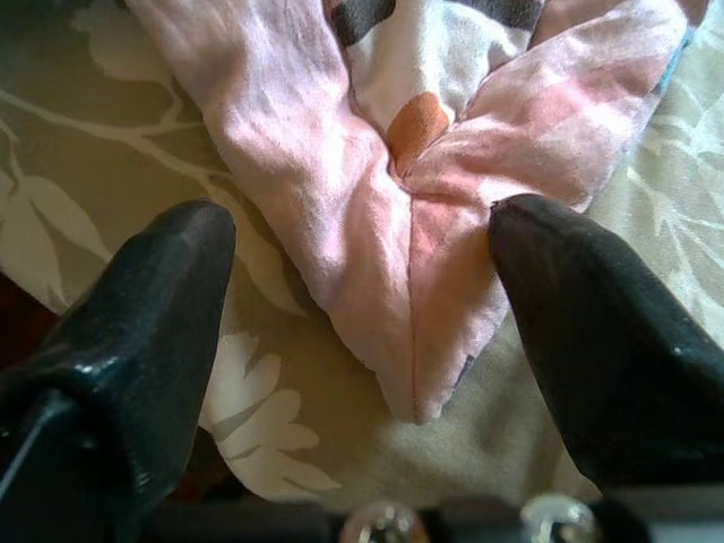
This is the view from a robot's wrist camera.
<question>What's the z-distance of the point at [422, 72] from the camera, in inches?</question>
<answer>4.5in</answer>
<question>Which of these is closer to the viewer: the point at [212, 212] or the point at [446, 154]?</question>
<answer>The point at [212, 212]</answer>
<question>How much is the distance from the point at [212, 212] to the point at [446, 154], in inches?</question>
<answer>2.3in</answer>
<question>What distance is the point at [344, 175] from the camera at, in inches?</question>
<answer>4.2in</answer>
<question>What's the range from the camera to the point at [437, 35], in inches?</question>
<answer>4.6in</answer>
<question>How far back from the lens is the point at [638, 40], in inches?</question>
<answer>4.6in</answer>
